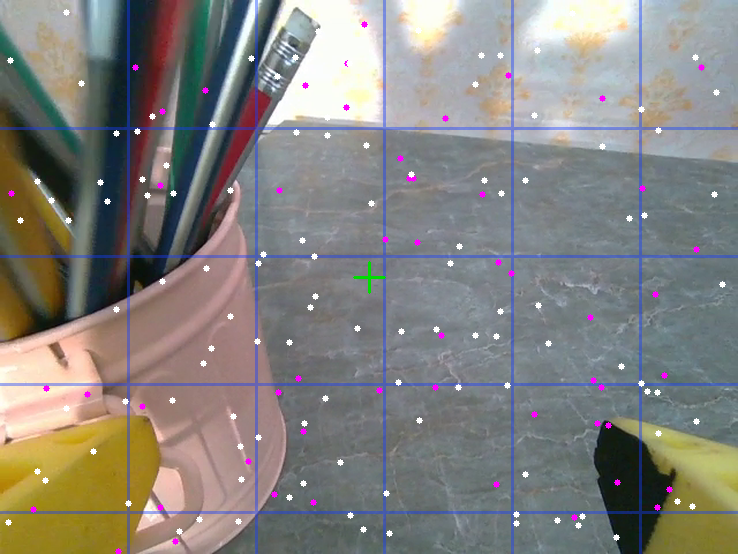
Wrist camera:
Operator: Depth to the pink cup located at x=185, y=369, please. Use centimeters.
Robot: 10.5cm
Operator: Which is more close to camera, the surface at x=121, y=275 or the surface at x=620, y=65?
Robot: The surface at x=121, y=275
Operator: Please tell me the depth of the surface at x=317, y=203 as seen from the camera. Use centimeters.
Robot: 35.3cm
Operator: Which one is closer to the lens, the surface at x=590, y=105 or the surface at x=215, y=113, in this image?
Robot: The surface at x=215, y=113
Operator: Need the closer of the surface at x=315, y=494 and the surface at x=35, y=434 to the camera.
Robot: The surface at x=35, y=434
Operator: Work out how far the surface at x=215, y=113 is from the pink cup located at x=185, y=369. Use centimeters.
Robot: 5.8cm
